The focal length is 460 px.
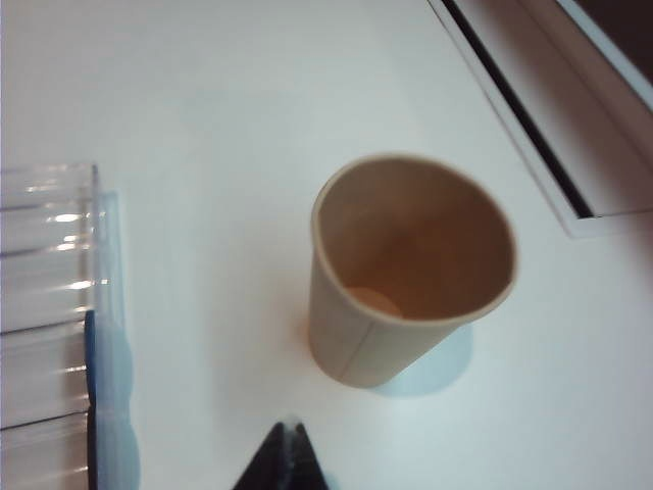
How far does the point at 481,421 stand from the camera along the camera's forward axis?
8.84 inches

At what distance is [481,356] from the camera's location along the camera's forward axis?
0.244 metres

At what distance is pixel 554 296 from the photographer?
0.900ft

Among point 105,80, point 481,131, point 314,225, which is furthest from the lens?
point 481,131

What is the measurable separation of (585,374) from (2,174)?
0.334m

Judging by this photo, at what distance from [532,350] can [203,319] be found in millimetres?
174

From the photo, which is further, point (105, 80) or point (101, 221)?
point (105, 80)

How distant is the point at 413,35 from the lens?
1.352 ft

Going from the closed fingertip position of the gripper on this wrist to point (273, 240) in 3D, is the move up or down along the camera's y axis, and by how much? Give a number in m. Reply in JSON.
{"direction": "up", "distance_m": 0.039}

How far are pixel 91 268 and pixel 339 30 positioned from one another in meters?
0.283

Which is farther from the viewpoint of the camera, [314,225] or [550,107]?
[550,107]

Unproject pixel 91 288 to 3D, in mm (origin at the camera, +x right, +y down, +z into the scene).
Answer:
(-117, 22, 226)

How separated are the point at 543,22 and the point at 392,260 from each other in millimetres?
378

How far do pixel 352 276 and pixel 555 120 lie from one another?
246 millimetres

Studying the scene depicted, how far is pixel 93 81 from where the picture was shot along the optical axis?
12.18 inches

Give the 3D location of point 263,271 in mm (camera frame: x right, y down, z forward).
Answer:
(-37, 15, 250)

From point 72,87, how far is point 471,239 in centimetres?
27.2

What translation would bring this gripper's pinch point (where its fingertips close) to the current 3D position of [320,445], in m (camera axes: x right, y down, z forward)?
(0.004, 0.052, 0.110)

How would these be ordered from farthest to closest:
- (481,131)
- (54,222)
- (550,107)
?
(550,107), (481,131), (54,222)

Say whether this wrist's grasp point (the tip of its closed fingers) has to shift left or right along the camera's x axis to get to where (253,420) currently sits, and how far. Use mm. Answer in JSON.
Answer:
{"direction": "left", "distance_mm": 26}

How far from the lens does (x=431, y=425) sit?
0.219m

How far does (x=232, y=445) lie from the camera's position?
0.655 ft

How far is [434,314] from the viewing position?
215mm

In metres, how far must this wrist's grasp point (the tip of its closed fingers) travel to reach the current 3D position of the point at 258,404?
0.123

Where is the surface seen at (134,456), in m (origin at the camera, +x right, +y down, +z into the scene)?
(-0.081, 0.087, 0.190)

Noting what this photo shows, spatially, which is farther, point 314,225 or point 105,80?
point 105,80

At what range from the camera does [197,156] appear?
0.945 ft
